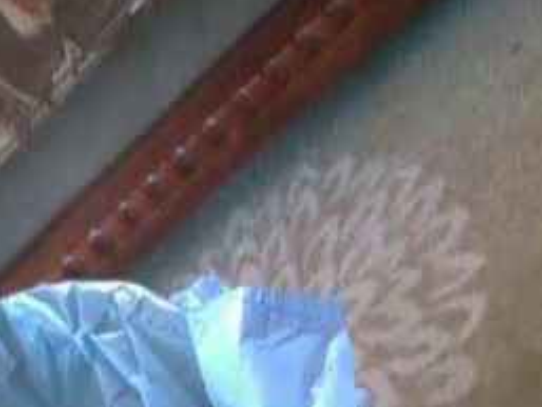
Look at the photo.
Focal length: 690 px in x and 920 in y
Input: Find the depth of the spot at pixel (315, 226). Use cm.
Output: 76.1
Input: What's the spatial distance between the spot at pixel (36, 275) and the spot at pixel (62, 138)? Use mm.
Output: 127
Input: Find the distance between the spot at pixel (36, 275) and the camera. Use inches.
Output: 30.0
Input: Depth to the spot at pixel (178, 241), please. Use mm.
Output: 911
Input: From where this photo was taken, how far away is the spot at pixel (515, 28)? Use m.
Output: 0.736
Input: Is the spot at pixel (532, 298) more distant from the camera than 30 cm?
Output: Yes
